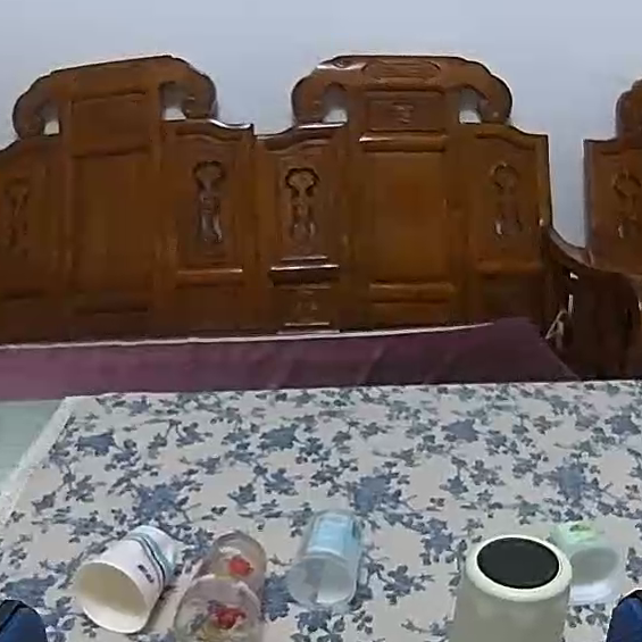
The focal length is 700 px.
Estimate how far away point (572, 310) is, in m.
1.420
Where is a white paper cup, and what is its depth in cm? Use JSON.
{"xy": [118, 589], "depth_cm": 54.9}
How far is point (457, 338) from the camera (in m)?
1.555
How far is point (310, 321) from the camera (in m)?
1.658
